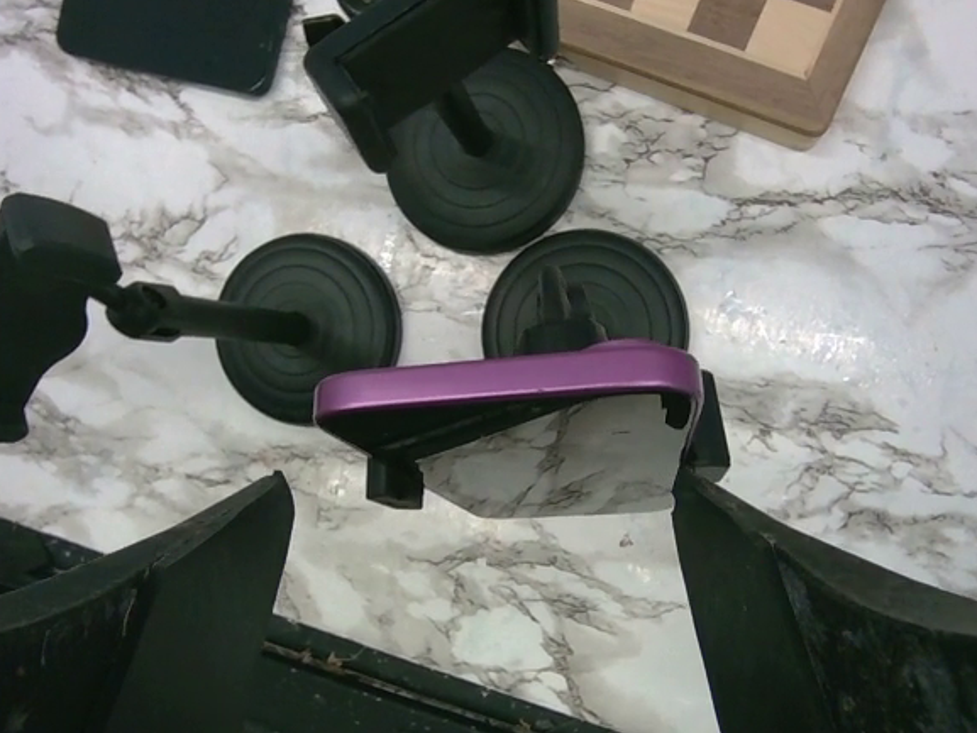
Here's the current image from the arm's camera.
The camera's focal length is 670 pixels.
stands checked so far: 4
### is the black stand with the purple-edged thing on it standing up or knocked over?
standing upright

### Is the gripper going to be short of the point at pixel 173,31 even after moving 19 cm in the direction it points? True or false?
true

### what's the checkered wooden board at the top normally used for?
it's normally used for playing board games like chess or checkers.

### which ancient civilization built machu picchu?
machu picchu was built by the inca.

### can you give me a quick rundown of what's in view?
there's a white marble-patterned surface with several black stands on round bases, and one of them is holding a phone-like thing with a purple edge. part of a checkered wooden board shows at the top right, and a flat black item sits at the top left. two dark gripper fingers poke in from the bottom corners.

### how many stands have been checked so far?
4 stands have been checked so far.

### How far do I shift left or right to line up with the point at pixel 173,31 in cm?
19.2 cm left

